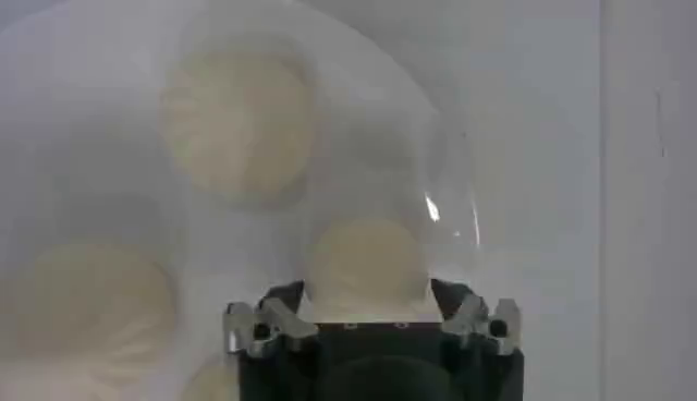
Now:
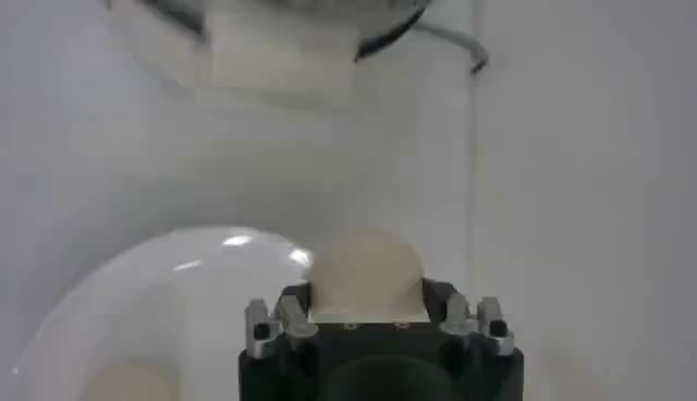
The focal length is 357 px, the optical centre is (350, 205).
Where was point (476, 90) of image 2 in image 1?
out of view
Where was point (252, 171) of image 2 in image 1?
out of view
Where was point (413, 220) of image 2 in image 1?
[526, 21]
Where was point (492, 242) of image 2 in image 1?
[663, 44]
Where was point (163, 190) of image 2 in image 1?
out of view
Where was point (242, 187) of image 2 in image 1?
out of view
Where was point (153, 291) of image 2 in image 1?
[101, 115]
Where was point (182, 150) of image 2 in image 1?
out of view
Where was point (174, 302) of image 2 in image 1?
[145, 137]
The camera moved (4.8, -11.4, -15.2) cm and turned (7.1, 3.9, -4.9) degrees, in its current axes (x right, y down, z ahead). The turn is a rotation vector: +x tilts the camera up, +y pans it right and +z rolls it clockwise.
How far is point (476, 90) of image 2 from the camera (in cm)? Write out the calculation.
Same point in image 1: out of view, so can't triangulate
Estimated depth ≈ 49.2 cm
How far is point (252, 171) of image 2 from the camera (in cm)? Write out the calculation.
Same point in image 1: out of view, so can't triangulate
Estimated depth ≈ 37.1 cm
